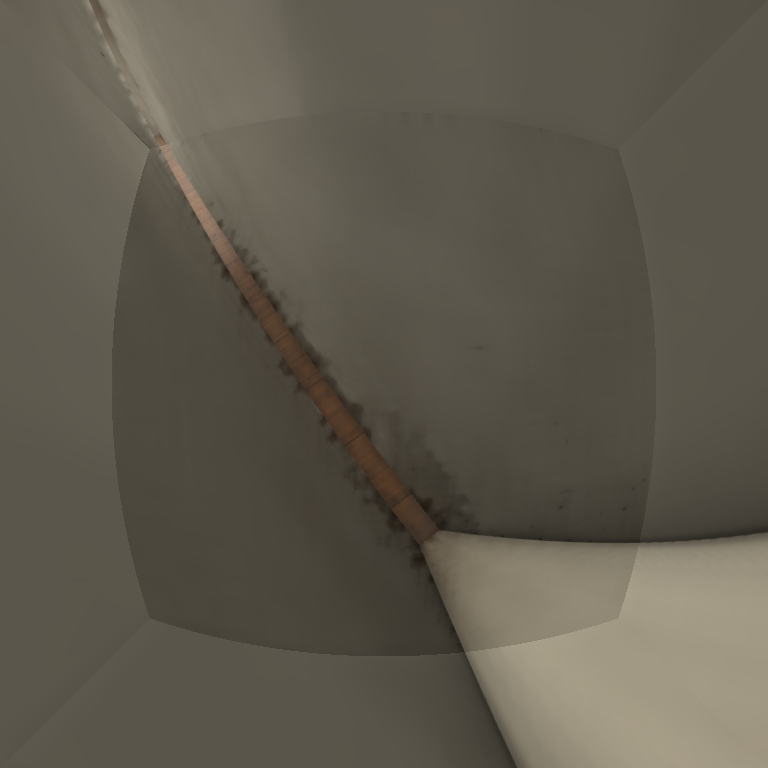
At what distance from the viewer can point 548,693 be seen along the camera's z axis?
9.1 cm

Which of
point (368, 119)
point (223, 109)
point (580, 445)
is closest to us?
point (368, 119)

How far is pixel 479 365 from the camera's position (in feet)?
0.691

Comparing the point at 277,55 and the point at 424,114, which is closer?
the point at 424,114

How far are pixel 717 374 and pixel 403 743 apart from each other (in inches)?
4.74

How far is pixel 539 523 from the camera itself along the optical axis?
0.281 meters

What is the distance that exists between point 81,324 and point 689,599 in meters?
0.194

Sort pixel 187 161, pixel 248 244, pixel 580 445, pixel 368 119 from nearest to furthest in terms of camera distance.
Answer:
pixel 368 119
pixel 580 445
pixel 248 244
pixel 187 161

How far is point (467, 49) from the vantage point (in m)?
0.069

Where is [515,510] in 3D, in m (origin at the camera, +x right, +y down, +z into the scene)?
(0.135, 0.130, 0.323)

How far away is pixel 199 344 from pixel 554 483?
8.84 inches

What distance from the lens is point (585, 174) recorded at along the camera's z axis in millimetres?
74

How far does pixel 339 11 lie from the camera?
8.7cm

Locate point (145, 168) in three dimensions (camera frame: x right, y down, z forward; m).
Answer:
(-0.268, -0.242, 0.271)

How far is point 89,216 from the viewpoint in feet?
0.210

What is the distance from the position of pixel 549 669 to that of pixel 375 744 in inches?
5.11

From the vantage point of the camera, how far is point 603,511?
169 millimetres

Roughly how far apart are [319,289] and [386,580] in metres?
0.424

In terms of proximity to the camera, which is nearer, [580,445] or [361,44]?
[361,44]

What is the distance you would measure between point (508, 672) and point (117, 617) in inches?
7.51

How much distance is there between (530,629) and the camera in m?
0.158

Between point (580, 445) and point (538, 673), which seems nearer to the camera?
point (538, 673)

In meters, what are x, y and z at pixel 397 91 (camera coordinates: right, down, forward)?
(0.006, -0.120, 0.107)
